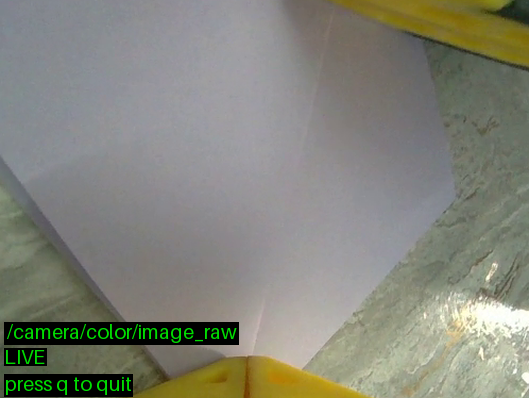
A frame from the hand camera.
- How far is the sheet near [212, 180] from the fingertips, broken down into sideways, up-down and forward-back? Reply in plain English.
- 0.006 meters to the left, 0.044 meters up and 0.007 meters forward in the gripper frame.
